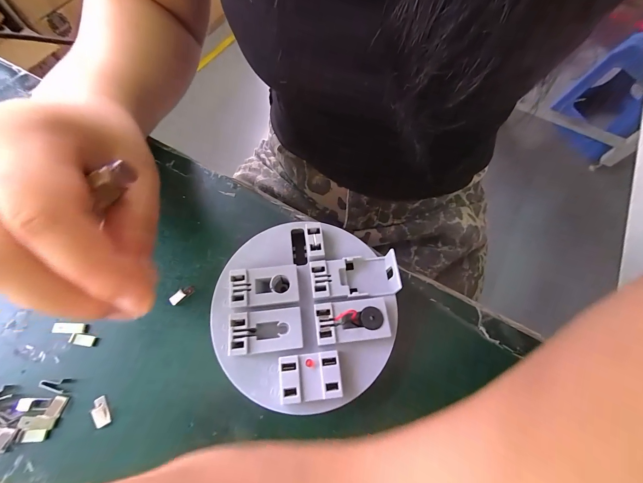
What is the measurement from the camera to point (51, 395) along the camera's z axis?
14.5 centimetres

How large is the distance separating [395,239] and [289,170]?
162 mm

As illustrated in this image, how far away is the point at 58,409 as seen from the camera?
143mm

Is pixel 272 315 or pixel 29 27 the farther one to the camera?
pixel 29 27

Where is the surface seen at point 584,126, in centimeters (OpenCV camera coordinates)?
(121.2, -52.8, 125.2)

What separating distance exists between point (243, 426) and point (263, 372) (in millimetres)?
32

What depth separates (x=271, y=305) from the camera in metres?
0.15

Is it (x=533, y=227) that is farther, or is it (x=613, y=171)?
(x=533, y=227)

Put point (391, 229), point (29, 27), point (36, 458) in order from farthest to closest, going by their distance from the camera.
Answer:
point (29, 27), point (391, 229), point (36, 458)

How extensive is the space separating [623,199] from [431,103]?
4.664ft

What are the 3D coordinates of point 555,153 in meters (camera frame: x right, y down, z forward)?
(1.152, -0.435, 1.341)

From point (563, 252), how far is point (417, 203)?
4.342 feet

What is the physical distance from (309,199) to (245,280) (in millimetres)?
225

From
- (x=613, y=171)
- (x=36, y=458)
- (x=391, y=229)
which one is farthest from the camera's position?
(x=613, y=171)

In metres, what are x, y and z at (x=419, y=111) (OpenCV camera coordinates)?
(0.060, -0.079, 0.165)

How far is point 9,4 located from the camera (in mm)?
916

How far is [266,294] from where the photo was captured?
5.89 inches

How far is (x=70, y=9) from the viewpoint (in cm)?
106.8

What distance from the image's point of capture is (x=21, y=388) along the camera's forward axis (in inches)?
5.75

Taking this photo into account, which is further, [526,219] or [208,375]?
[526,219]

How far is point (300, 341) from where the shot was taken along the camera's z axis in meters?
0.14

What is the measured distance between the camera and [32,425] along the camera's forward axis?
0.455 ft

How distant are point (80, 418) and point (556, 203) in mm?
1721
